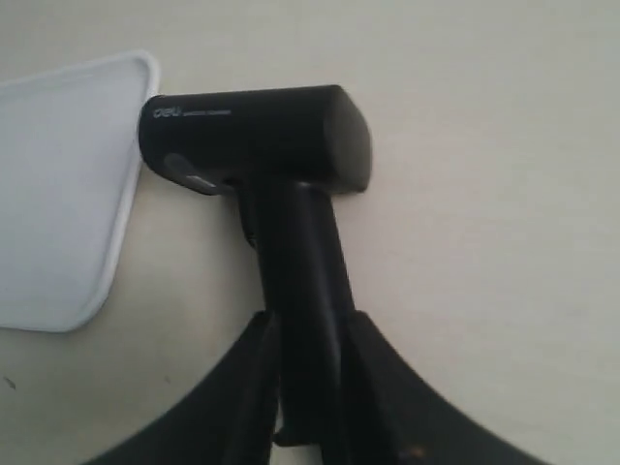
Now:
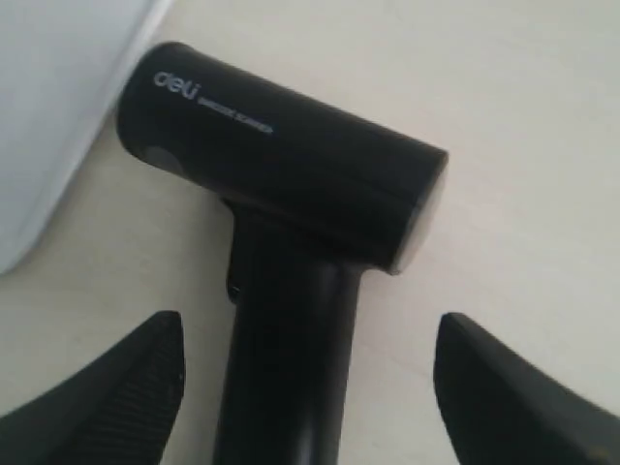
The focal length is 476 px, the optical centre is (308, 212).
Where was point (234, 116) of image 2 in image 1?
[206, 113]
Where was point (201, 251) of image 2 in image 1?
[227, 243]
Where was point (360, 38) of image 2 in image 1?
[289, 64]
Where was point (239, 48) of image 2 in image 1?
hidden
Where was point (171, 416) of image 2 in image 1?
on the gripper
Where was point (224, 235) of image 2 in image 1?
[239, 226]
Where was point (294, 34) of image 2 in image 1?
[245, 81]
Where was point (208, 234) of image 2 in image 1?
[228, 230]
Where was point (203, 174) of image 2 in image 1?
[200, 159]
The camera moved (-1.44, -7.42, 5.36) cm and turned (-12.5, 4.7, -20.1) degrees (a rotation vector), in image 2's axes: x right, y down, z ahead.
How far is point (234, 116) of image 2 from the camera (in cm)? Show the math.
Same point in image 1: (206, 113)
Lens distortion: small
Corrected for the turn = (206, 113) rotated by (12.5, -4.7, 20.1) degrees = (219, -44)
Shift in y = -44 − 116 = -160 px
Pixels from centre = -44 − 212 = -256 px
Depth = (focal length × move down − pixels from centre × move ahead) ÷ shift = (476 × (-7.42) − (-256) × 5.36) ÷ (-160) = (-3531.92 − (-1372.16)) ÷ (-160) = -2159.76 ÷ (-160) = 13.5 cm
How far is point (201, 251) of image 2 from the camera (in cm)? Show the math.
Same point in image 1: (227, 243)
Lens distortion: small
Corrected for the turn = (227, 243) rotated by (12.5, -4.7, 20.1) degrees = (198, 102)
Shift in y = 102 − 251 = -149 px
Pixels from centre = 102 − 212 = -110 px
Depth = (focal length × move down − pixels from centre × move ahead) ÷ shift = (476 × (-7.42) − (-110) × 5.36) ÷ (-149) = (-3531.92 − (-589.6)) ÷ (-149) = -2942.32 ÷ (-149) = 19.7 cm
